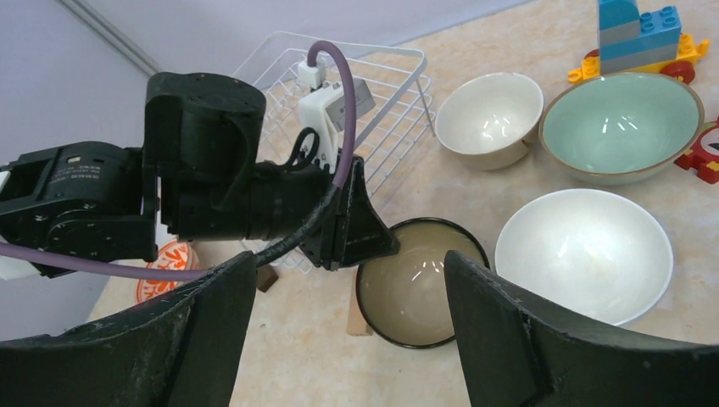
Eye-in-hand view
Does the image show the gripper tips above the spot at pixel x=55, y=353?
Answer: Yes
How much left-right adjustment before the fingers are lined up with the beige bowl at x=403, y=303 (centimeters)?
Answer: 4.8cm to the right
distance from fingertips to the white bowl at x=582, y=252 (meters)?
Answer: 0.274m
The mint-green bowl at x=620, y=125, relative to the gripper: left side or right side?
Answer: Right
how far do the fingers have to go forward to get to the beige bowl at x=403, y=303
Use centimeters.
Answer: 8.5cm
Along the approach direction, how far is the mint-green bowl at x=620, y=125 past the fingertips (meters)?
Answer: 0.206m
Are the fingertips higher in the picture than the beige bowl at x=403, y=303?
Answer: Yes
